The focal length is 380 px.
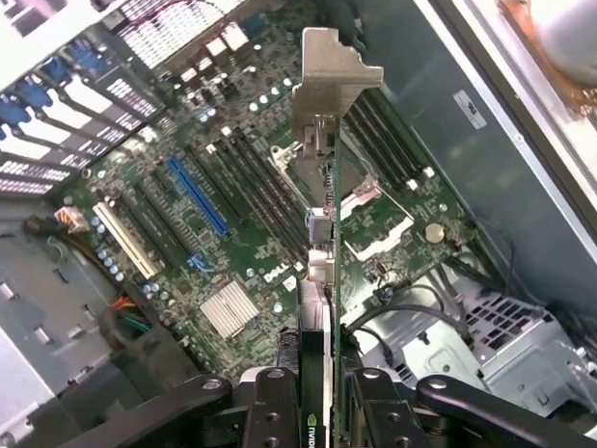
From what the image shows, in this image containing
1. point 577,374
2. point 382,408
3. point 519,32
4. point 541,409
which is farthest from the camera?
point 519,32

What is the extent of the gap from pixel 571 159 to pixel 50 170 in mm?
523

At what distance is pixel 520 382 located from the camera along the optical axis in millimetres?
307

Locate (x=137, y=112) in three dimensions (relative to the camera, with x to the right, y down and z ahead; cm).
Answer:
(-14.5, -10.1, 34.3)

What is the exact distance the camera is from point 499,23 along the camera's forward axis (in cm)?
40.7

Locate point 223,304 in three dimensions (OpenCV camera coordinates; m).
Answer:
(-0.074, 0.080, 0.371)

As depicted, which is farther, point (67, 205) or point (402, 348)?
point (67, 205)

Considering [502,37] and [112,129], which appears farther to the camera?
[502,37]

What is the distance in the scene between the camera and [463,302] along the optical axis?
0.40m

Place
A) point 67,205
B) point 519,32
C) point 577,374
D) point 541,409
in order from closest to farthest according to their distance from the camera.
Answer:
point 577,374
point 541,409
point 67,205
point 519,32

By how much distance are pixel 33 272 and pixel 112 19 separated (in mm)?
195

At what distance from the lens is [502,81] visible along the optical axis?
0.23 metres

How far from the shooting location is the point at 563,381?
11.97 inches

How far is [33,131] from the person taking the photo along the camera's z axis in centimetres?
27.1

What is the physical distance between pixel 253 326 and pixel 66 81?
260 mm

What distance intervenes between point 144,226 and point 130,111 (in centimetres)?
10.9

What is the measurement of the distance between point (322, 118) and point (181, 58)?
26.4 centimetres

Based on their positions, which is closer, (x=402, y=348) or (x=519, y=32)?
(x=402, y=348)

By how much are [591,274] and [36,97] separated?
0.39m

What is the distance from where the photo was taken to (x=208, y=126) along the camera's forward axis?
375mm

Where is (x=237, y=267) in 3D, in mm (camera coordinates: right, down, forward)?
(-60, 43, 378)

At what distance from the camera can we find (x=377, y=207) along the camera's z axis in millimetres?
382

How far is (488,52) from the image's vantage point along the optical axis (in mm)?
231
